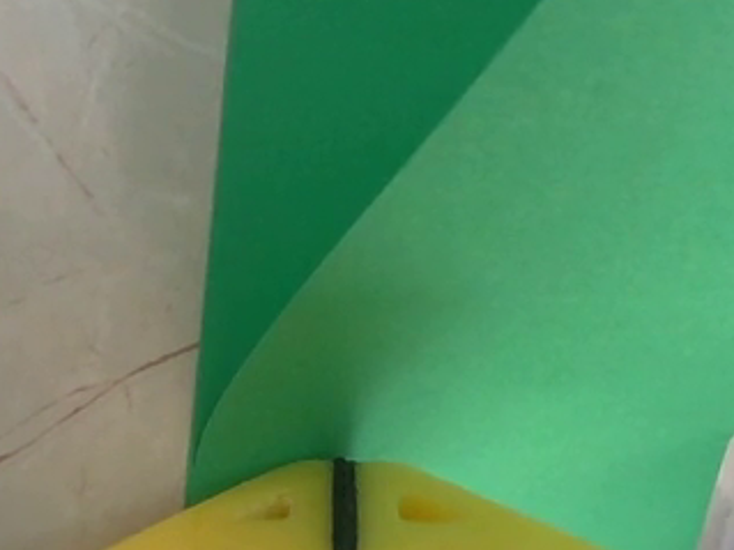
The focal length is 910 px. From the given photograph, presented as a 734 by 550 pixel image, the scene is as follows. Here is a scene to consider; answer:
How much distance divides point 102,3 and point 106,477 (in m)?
0.040

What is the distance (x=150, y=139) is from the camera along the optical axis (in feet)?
0.235

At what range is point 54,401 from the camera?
0.241 feet

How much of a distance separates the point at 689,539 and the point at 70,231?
0.406ft

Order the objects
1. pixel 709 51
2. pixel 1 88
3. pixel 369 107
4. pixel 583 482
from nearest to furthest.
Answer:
pixel 1 88, pixel 369 107, pixel 709 51, pixel 583 482

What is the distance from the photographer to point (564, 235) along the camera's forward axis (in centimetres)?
10.4

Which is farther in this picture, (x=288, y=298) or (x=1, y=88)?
(x=288, y=298)

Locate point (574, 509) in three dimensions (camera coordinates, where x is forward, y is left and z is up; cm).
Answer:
(12.8, -2.8, -3.2)

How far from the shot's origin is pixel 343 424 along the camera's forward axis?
0.094 m

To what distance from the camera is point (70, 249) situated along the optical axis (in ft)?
0.230

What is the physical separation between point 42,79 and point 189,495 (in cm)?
4.1

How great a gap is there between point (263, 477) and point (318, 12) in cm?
4.4

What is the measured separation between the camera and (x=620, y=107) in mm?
102

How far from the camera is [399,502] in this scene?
8.3 centimetres

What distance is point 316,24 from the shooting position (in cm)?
7.7

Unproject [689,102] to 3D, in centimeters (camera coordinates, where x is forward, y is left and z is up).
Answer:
(10.7, -3.8, 2.1)

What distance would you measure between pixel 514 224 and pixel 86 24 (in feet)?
0.170

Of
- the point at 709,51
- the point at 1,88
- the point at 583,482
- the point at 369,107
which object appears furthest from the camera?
the point at 583,482

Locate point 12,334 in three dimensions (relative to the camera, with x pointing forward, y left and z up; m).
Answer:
(0.069, 0.027, -0.005)

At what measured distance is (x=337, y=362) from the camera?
0.091 metres

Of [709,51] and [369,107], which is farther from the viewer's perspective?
[709,51]

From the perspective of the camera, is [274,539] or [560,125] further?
[560,125]
